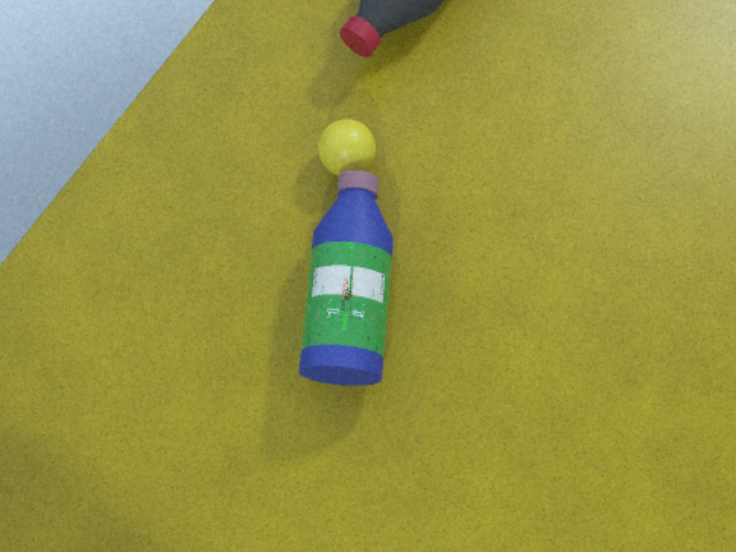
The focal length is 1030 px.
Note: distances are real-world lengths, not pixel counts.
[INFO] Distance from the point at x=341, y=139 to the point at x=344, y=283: 12 centimeters
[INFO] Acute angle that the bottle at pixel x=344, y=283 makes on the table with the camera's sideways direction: 85 degrees
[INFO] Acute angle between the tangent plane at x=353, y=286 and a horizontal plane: 11 degrees
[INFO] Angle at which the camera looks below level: 71 degrees
